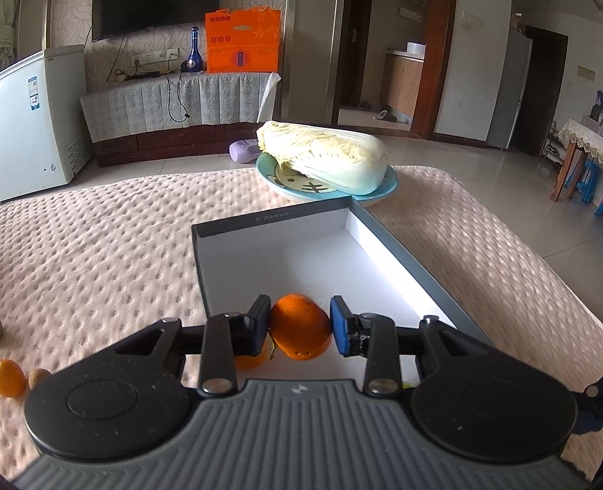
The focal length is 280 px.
Tell me if the surface at (200, 309) is nearer to the camera than 0.3 m.
(A) No
(B) Yes
=> B
I want to know how far the surface at (158, 91) is from the camera.
(A) 0.39 m
(B) 0.87 m
(C) 1.29 m
(D) 0.59 m
=> C
How far away does the surface at (451, 312) sit from the point where this was shot?
(A) 0.19 m
(B) 0.04 m
(C) 0.09 m
=> A
I'm wondering how far the surface at (485, 52) is from the surface at (158, 91).
(A) 0.49 m
(B) 2.79 m
(C) 1.57 m
(D) 0.88 m
=> B
I need to know: is the surface at (275, 144) over 0.56 m from the camera?
(A) No
(B) Yes
=> A
In this image, which is closer: the surface at (485, 52) or the surface at (153, 53)?
(A) the surface at (485, 52)
(B) the surface at (153, 53)
=> B
I want to know how far the surface at (306, 120) is from the camera.
(A) 3.44 m
(B) 2.01 m
=> B
How far is the surface at (451, 312) from the surface at (153, 53)?
(A) 1.08 m
(B) 4.23 m
(C) 2.14 m
(D) 0.55 m
=> C
